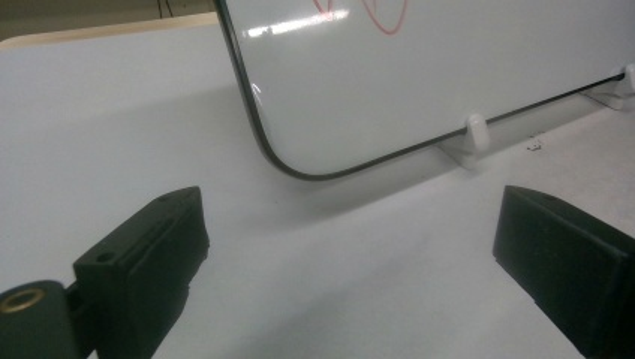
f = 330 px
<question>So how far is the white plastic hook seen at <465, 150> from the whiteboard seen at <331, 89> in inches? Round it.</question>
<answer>The real-world distance between the white plastic hook seen at <465, 150> and the whiteboard seen at <331, 89> is approximately 4 inches.</answer>
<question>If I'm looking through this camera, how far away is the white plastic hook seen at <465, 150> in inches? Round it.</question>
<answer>The white plastic hook seen at <465, 150> appears at a camera distance of 8 inches.</answer>
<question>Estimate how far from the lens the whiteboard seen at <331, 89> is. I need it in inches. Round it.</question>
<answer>Relative to the camera, the whiteboard seen at <331, 89> sits at a depth of 6 inches.</answer>
